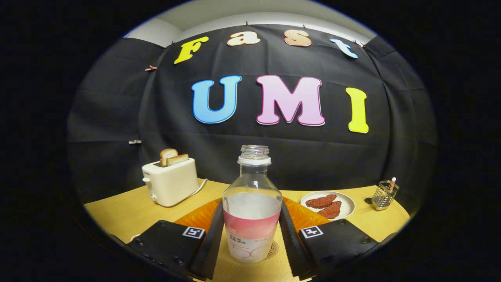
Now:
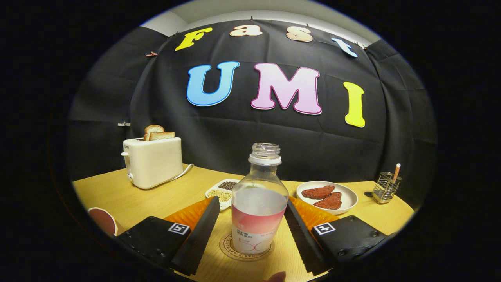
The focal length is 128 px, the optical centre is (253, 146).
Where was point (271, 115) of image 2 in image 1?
[277, 129]
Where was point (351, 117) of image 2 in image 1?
[354, 124]
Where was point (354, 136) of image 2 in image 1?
[357, 142]
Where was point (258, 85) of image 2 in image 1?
[262, 100]
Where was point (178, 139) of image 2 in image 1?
[192, 160]
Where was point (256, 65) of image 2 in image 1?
[258, 79]
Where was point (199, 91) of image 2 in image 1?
[205, 108]
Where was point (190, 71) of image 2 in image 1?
[193, 87]
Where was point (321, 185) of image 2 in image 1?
[324, 194]
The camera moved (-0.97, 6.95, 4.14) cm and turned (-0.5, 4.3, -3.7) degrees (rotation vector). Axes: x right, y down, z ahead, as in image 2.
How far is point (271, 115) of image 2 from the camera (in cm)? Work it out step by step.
Same point in image 1: (277, 129)
Lens distortion: too large to triangulate
Estimated depth ≈ 55.7 cm
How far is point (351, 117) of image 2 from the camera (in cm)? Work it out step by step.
Same point in image 1: (354, 124)
Lens distortion: too large to triangulate
Estimated depth ≈ 50.9 cm
